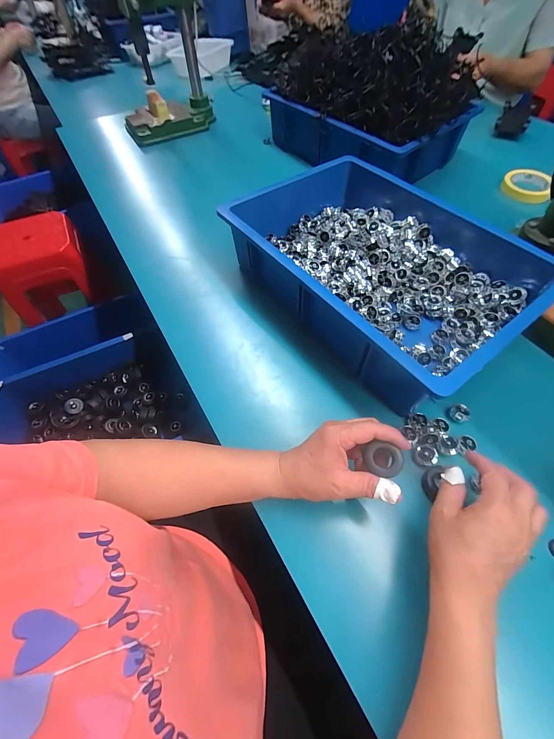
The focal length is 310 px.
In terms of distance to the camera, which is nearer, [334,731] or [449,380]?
[449,380]

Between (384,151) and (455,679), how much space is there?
0.84m

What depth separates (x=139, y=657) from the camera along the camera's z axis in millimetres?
196

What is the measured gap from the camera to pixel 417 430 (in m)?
0.40

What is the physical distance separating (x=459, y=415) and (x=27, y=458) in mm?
475

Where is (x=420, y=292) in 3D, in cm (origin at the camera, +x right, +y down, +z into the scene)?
(23.9, -13.0, 51.3)

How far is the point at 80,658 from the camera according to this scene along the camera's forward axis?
169 mm

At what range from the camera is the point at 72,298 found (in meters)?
1.75

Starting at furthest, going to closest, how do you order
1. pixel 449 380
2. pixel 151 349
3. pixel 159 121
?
pixel 159 121 > pixel 151 349 > pixel 449 380

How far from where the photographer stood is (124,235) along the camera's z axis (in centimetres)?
173.4

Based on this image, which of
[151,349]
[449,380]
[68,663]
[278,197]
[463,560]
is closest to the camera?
[68,663]

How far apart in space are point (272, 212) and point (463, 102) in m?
0.54

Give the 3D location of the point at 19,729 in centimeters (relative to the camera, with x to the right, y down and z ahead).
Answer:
(-11.2, 15.6, 13.5)

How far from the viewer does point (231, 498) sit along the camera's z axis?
0.33 meters

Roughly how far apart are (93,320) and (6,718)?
1353mm

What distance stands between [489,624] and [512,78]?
1708mm

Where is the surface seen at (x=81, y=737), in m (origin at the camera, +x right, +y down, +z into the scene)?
(-0.094, 0.175, 0.149)

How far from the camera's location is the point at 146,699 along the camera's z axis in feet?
0.60

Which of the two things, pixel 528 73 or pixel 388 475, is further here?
pixel 528 73

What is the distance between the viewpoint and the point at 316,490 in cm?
30.5

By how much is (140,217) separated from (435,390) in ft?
6.11

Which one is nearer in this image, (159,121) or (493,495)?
(493,495)

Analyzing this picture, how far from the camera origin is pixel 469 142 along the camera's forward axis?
2.965 ft
